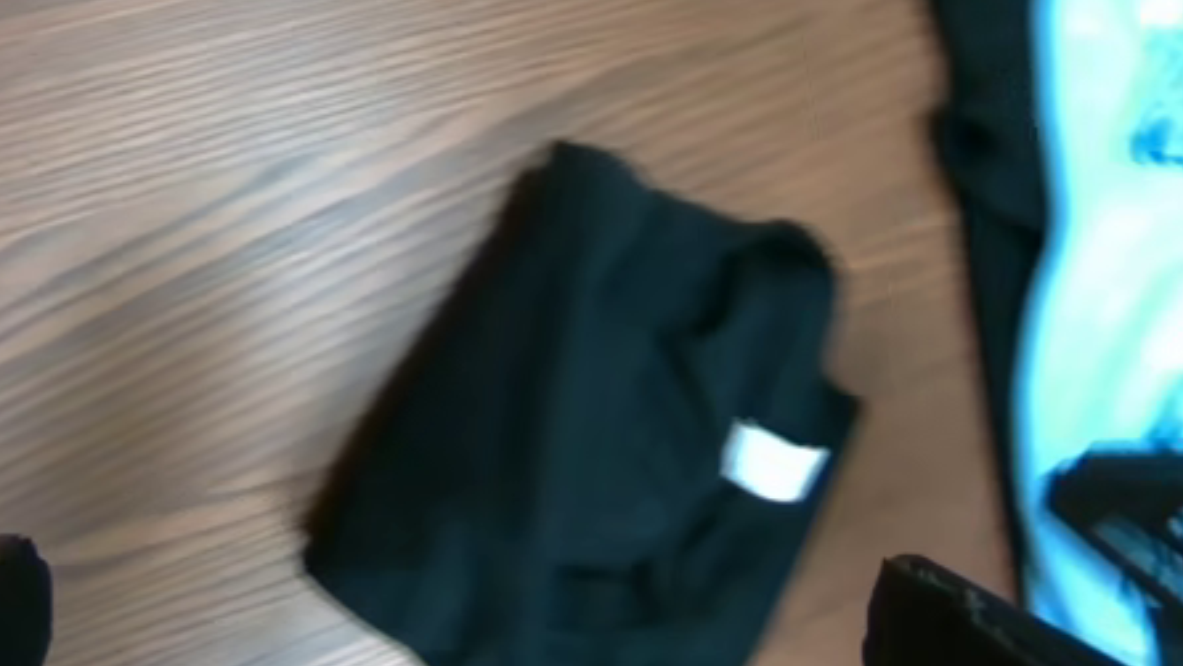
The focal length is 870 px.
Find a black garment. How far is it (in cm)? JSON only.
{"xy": [542, 539], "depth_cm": 29.6}
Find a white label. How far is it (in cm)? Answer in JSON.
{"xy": [770, 465], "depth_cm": 35.0}
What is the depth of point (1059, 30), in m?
0.445
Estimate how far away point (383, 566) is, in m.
0.314
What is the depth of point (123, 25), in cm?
34.4
